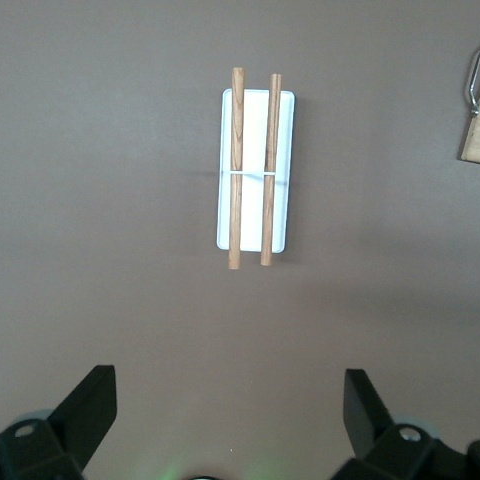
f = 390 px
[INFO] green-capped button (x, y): Not found.
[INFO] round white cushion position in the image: No round white cushion visible.
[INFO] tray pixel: (252, 204)
